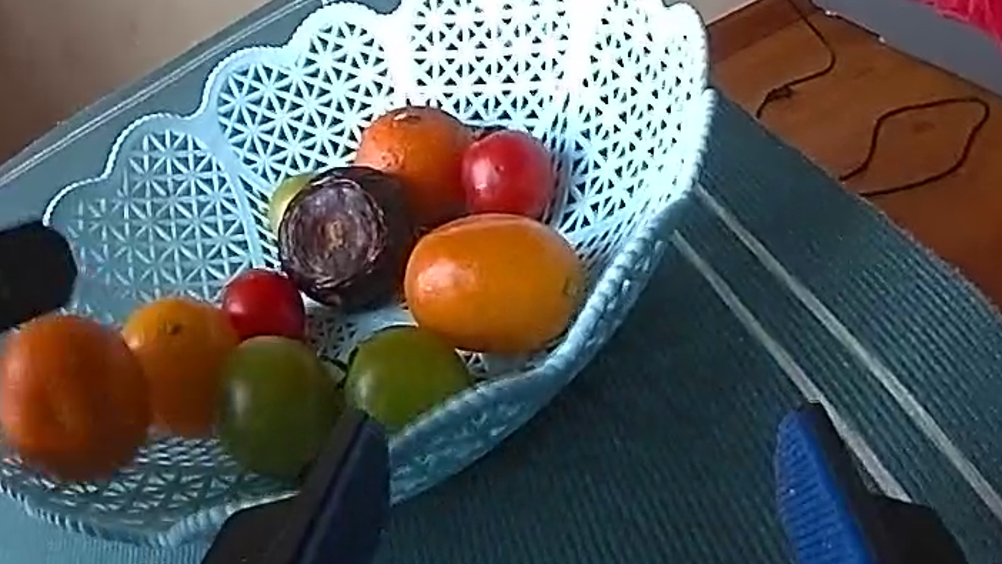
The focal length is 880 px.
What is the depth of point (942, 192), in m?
1.25
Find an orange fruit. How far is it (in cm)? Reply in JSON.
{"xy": [72, 390], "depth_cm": 15.0}
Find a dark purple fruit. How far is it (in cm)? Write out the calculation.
Location: (348, 229)
Edge pixels: (324, 305), (367, 169)
Apparent size = √((367 − 324)² + (305 − 169)²) = 143 px
Actual size ≈ 4.0 cm
Depth = focal length × actual size / apparent size = 880 × 4.0 / 143 = 24.6 cm
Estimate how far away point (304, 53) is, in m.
0.30
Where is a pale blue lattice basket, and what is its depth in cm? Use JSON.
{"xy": [603, 74], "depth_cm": 25.4}
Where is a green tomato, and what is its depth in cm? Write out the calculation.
Location: (404, 370)
Edge pixels: (352, 403), (448, 344)
Apparent size = √((448 − 352)² + (403 − 344)²) = 113 px
Actual size ≈ 2.6 cm
Depth = focal length × actual size / apparent size = 880 × 2.6 / 113 = 20.2 cm
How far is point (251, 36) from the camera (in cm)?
50.8
